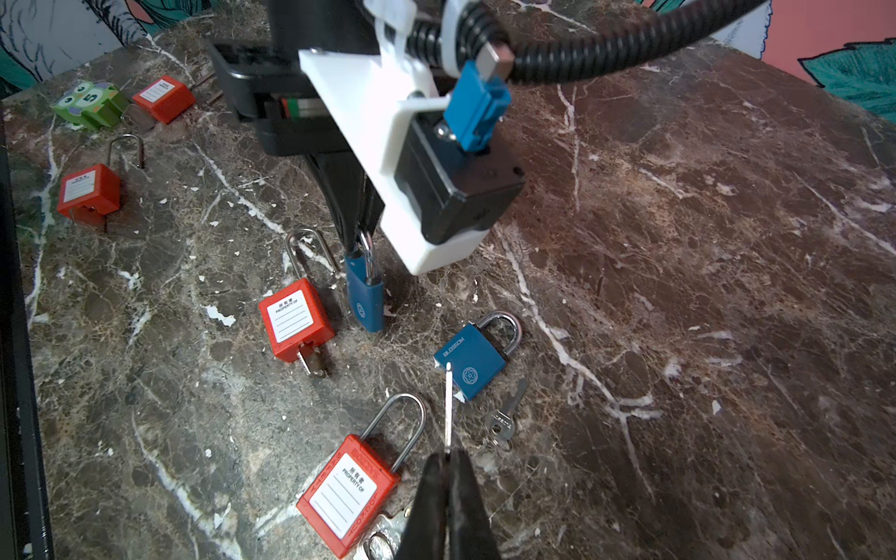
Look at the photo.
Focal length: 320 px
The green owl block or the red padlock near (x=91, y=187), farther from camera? green owl block
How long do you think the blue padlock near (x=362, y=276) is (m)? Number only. 0.066
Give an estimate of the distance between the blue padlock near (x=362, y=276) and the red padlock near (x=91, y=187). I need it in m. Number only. 0.307
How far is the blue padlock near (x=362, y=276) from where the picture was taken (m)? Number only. 0.206
